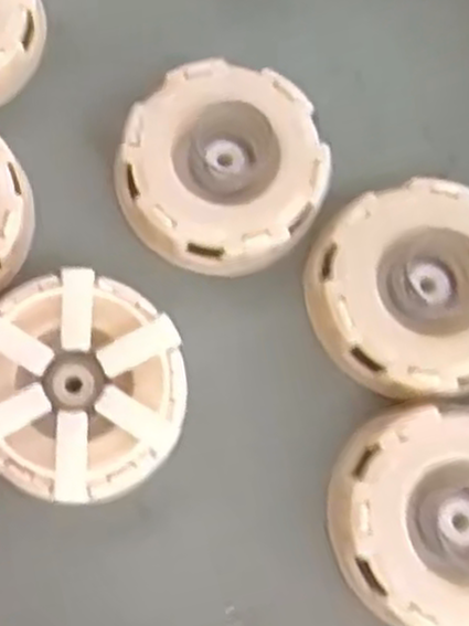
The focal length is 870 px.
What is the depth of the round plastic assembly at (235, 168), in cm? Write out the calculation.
Opposite edges: (113, 168), (331, 168)
Physical size ≈ 6.5 cm
Size in the image = 331 − 113 = 218 px
Depth = focal length × physical size / size in the image = 870 × 6.5 / 218 = 25.9 cm
